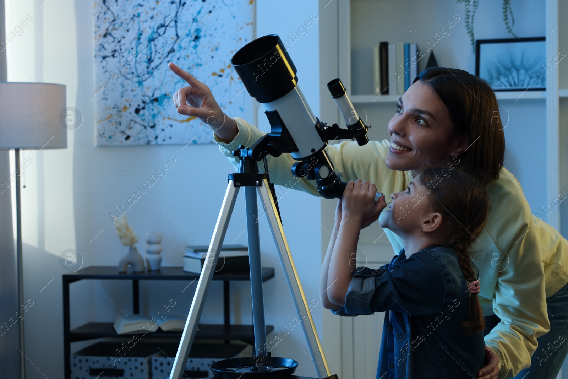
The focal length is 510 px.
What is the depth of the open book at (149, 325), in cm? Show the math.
Edges: (113, 325), (185, 321)
Physical span ≈ 34.5 cm
Span in pixels = √((185 − 113)² + (325 − 321)²) = 72 px
Distance from the camera = focal length × physical span ÷ span in pixels = 510 × 34.5 ÷ 72 = 244.4 cm
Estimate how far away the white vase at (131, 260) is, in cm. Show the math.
Edges: (118, 267), (145, 267)
Physical span ≈ 13.5 cm
Span in pixels = 145 − 118 = 27 px
Distance from the camera = focal length × physical span ÷ span in pixels = 510 × 13.5 ÷ 27 = 255.0 cm
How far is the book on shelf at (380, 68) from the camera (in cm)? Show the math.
Edges: (380, 41), (381, 94)
Physical span ≈ 27.3 cm
Span in pixels = √((381 − 380)² + (94 − 41)²) = 53 px
Distance from the camera = focal length × physical span ÷ span in pixels = 510 × 27.3 ÷ 53 = 262.7 cm
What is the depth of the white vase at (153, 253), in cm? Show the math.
Edges: (153, 231), (153, 270)
Physical span ≈ 19.2 cm
Span in pixels = 270 − 231 = 39 px
Distance from the camera = focal length × physical span ÷ span in pixels = 510 × 19.2 ÷ 39 = 251.1 cm
